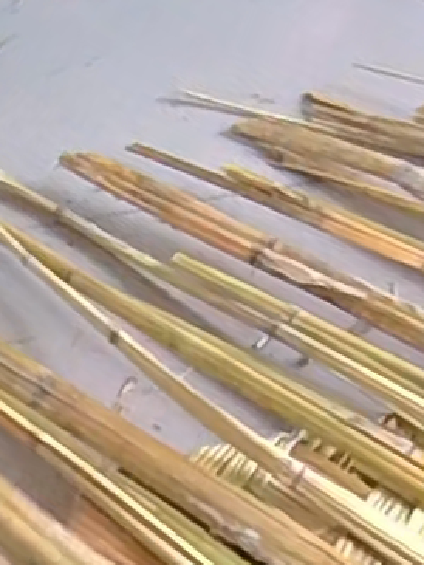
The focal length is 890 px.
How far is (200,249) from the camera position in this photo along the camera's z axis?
0.67 m

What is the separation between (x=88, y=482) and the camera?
0.54m

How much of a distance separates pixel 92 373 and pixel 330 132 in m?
0.29

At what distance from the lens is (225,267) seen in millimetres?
650

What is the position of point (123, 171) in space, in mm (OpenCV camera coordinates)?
(-72, -90, 714)

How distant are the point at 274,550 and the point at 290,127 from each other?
37.3cm

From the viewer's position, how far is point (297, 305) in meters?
0.61

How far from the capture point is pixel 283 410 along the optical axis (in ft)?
1.84

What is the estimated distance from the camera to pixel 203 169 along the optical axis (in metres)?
0.72

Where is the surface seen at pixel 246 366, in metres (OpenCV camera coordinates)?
(0.022, 0.052, 0.584)

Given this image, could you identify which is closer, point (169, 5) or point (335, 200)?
point (335, 200)

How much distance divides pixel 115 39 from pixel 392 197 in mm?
360

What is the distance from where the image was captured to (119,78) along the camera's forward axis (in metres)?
0.85

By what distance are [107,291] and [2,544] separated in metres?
0.22

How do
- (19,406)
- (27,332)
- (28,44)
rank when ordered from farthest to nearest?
1. (28,44)
2. (27,332)
3. (19,406)

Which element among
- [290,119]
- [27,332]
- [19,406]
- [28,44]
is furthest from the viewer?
[28,44]

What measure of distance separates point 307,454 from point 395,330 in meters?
0.10

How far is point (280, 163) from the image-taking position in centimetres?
73.6

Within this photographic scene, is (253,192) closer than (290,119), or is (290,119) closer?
(253,192)

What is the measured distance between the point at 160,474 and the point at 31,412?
0.10 metres

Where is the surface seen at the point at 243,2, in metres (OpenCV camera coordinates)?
(0.034, -0.288, 0.899)

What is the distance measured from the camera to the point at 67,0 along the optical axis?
0.94 meters

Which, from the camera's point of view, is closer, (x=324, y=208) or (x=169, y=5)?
(x=324, y=208)
